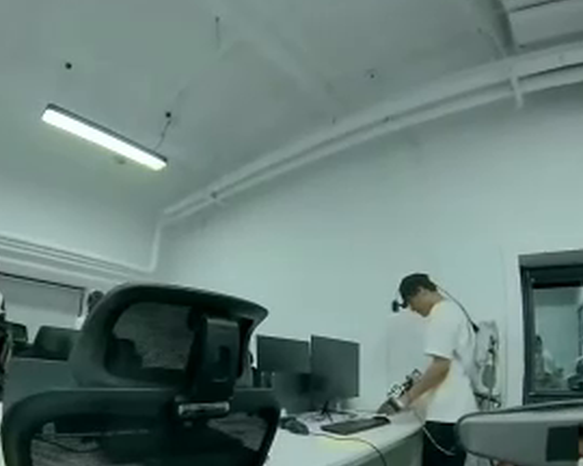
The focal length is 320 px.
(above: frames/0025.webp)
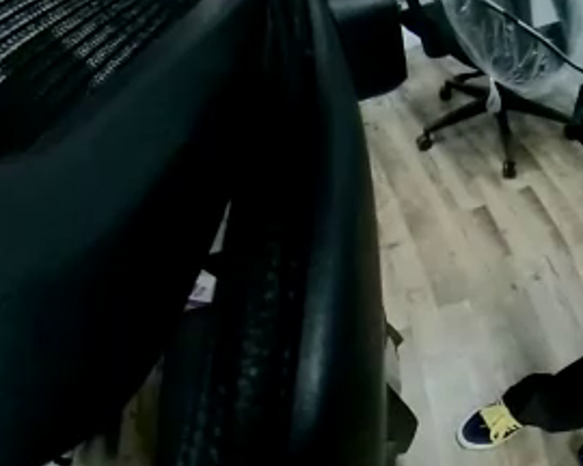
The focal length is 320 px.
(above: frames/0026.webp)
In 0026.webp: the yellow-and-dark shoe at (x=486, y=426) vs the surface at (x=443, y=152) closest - The yellow-and-dark shoe at (x=486, y=426).
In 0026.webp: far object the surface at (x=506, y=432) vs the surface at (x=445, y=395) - The surface at (x=445, y=395).
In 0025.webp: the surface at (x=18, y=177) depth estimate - 3.0m.
